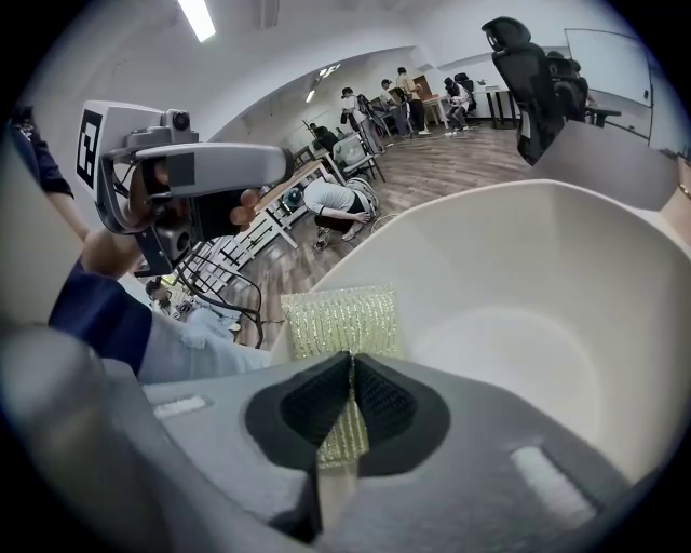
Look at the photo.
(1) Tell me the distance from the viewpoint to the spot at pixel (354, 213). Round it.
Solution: 1.6 m
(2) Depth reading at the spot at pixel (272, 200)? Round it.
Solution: 1.9 m
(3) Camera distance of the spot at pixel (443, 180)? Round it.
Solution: 1.6 m
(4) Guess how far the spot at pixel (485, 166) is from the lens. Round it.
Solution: 1.4 m
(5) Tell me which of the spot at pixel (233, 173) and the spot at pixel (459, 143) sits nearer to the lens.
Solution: the spot at pixel (233, 173)
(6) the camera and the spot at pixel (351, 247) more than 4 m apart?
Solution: no
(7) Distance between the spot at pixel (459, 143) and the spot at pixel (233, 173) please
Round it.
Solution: 3.6 m
